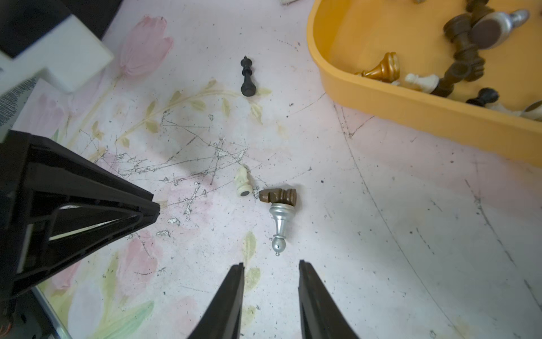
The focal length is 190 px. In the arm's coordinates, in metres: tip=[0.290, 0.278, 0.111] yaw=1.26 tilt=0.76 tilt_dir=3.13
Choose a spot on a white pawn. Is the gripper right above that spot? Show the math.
White pawn: at (428, 82)
Where the gripper would land: (295, 248)
Error right in the image ~ 0.122 m
Error up in the image ~ 0.134 m
Image right, in the arm's axes = (cos(yaw), sin(yaw)) = (cos(1.26), sin(1.26)) = (0.306, 0.952)
Image up, in the arm's axes = (-sin(yaw), cos(yaw)) = (-0.952, 0.306)
Move = error right * image right + error up * image up = 0.122 * (0.306, 0.952) + 0.134 * (-0.952, 0.306) = (-0.090, 0.157) m
New position = tip + move = (0.290, 0.278) + (-0.090, 0.157) = (0.200, 0.435) m
Length of the move = sqrt((-0.090)**2 + 0.157**2) = 0.181 m
Lined up (within 0.02 m)? 0.181 >= 0.02, so no
